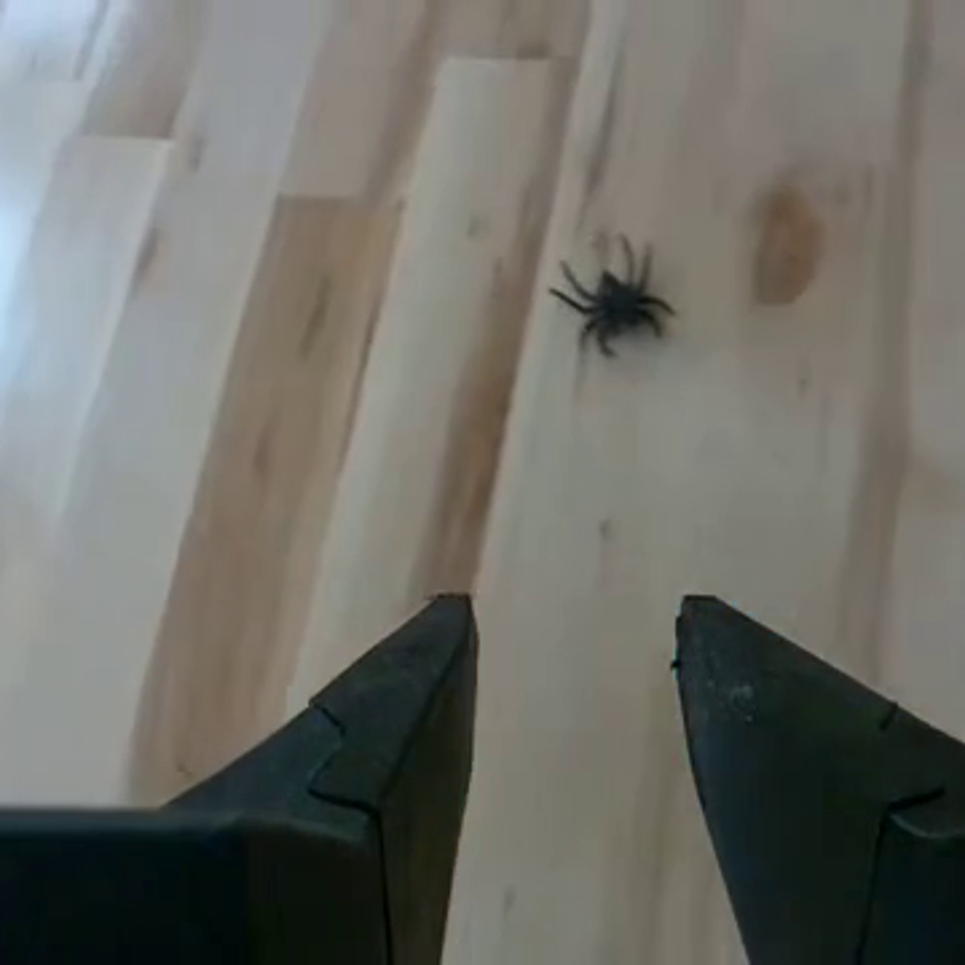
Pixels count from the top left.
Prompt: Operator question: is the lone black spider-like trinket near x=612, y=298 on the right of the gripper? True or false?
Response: true

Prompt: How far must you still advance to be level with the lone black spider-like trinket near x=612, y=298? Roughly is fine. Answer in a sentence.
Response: The approach-axis offset between the TCP and the lone black spider-like trinket near x=612, y=298 is 14 cm.

